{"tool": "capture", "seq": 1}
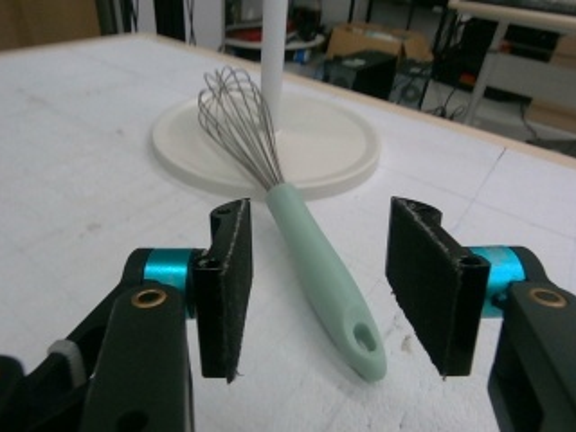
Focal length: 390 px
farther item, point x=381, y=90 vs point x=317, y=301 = Point x=381, y=90
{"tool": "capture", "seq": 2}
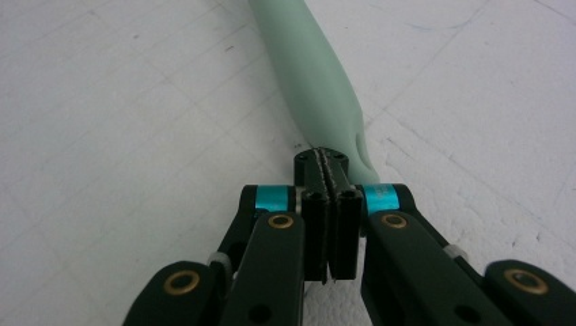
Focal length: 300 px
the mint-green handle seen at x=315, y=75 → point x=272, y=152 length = 3.4 centimetres
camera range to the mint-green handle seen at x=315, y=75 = 11.3 centimetres
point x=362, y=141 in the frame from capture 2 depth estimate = 11.7 centimetres
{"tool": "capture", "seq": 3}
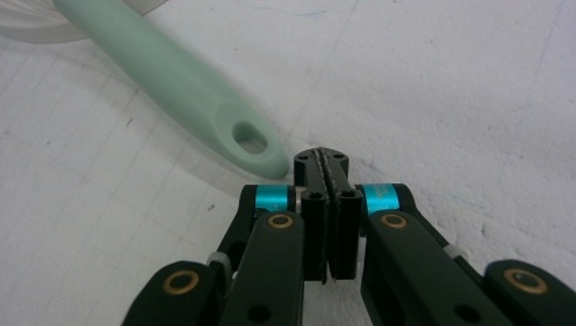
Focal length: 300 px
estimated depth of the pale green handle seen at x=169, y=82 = 12.3 centimetres
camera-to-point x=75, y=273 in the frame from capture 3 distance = 12.3 centimetres
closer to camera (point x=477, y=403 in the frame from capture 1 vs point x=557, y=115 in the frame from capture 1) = Point x=477, y=403 in the frame from capture 1
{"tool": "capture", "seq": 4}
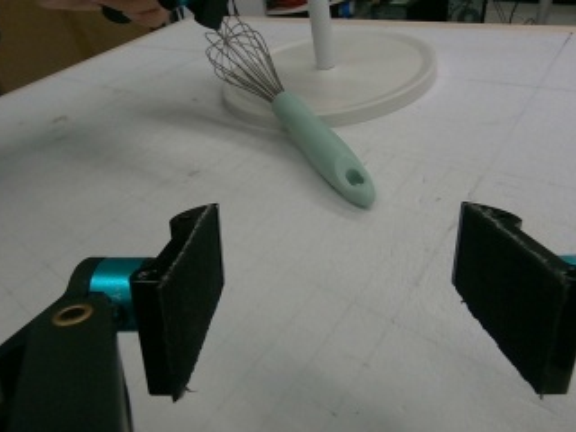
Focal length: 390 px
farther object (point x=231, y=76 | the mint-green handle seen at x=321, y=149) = Point x=231, y=76
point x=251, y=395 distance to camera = 16.1 centimetres
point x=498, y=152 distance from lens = 25.2 centimetres
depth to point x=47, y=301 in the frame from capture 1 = 20.0 centimetres
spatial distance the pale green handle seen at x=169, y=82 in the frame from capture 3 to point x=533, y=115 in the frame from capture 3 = 13.9 centimetres
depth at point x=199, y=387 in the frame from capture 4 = 16.8 centimetres
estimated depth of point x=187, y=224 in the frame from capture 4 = 9.0 centimetres
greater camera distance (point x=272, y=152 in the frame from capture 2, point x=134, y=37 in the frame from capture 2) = Point x=134, y=37 in the frame from capture 2
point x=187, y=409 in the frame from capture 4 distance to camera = 16.2 centimetres
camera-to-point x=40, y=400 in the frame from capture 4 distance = 4.9 centimetres
